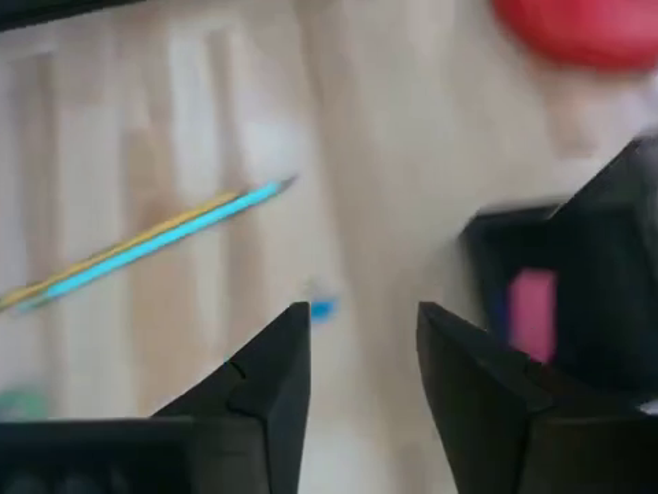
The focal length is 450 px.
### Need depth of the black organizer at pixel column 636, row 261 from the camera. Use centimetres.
25.1 centimetres

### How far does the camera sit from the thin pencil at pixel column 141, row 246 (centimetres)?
28.3 centimetres

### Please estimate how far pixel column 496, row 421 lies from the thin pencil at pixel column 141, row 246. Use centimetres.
26.0 centimetres

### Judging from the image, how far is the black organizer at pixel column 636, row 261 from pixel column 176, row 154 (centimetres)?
29.3 centimetres

